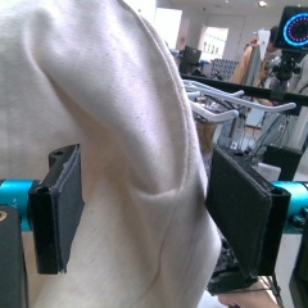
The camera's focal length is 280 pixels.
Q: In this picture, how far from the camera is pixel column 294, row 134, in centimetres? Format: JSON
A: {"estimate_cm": 313.9}
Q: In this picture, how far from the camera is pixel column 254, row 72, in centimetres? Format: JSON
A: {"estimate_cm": 227.6}
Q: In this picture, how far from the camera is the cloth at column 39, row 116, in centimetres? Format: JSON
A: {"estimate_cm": 15.3}
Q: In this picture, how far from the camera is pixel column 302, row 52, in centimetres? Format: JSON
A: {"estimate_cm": 94.6}
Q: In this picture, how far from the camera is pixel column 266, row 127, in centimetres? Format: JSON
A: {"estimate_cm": 338.3}
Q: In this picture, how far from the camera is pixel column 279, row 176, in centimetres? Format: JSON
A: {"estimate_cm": 302.0}
